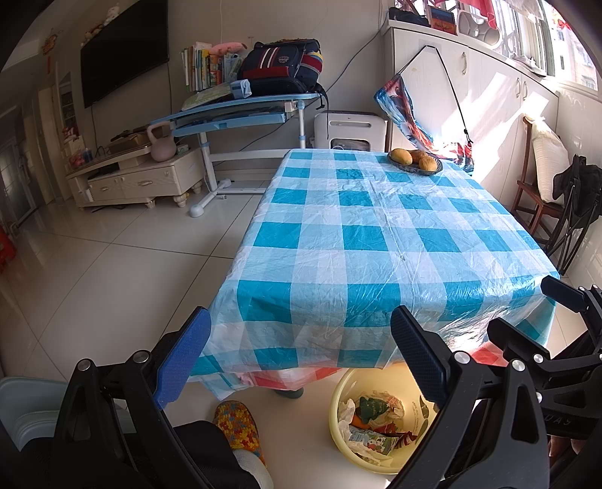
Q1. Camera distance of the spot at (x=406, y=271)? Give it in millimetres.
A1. 235

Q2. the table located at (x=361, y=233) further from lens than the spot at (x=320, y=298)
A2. Yep

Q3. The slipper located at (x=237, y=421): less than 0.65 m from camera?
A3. Yep

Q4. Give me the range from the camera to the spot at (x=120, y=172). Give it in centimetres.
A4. 121.3

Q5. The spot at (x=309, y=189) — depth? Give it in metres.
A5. 0.407

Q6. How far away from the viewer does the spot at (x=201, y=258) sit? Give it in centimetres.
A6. 93.6

